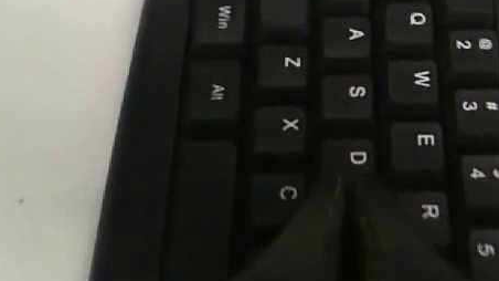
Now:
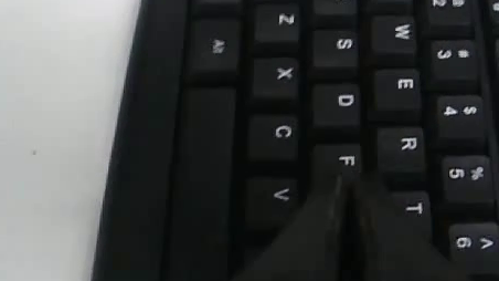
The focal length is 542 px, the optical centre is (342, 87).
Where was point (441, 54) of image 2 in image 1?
[466, 106]
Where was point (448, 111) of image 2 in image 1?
[474, 172]
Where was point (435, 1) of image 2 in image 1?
[459, 43]
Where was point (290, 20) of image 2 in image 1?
[297, 63]
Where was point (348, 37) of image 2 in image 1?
[361, 83]
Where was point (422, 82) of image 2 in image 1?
[444, 137]
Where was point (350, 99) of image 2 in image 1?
[363, 156]
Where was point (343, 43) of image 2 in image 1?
[356, 91]
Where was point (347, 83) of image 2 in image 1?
[359, 136]
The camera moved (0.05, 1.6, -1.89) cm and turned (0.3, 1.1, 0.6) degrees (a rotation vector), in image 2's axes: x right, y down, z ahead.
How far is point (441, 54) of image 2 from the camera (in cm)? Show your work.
Match in image 1: (466, 106)
Lens distortion: small
Without the rotation = (466, 106) rotated by (-0.3, -1.1, -0.6) degrees = (455, 108)
Shift in y = 108 − 54 = 54 px
Pixels from centre = 108 − 87 = 21 px
Depth = (focal length × move down − pixels from centre × move ahead) / shift = (542 × 1.6 − 21 × (-1.89)) / 54 = (867.2 − (-39.69)) / 54 = 906.89 / 54 = 16.8 cm
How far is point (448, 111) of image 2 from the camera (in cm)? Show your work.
Match in image 1: (474, 172)
Lens distortion: small
Without the rotation = (474, 172) rotated by (-0.3, -1.1, -0.6) degrees = (464, 173)
Shift in y = 173 − 111 = 62 px
Pixels from centre = 173 − 87 = 86 px
Depth = (focal length × move down − pixels from centre × move ahead) / shift = (542 × 1.6 − 86 × (-1.89)) / 62 = (867.2 − (-162.54)) / 62 = 1029.74 / 62 = 16.6 cm
